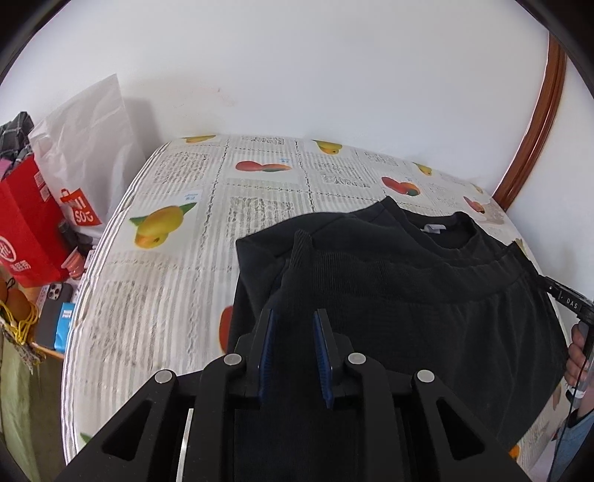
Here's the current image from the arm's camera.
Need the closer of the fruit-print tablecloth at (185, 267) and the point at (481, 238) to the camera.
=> fruit-print tablecloth at (185, 267)
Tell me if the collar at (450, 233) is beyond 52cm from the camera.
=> No
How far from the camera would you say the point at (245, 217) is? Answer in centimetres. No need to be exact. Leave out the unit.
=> 25
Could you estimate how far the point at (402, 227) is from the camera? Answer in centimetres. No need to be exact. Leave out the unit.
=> 26
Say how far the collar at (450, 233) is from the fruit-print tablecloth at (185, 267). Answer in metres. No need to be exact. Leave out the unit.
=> 0.36
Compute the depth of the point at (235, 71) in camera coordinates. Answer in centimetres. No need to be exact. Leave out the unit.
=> 29
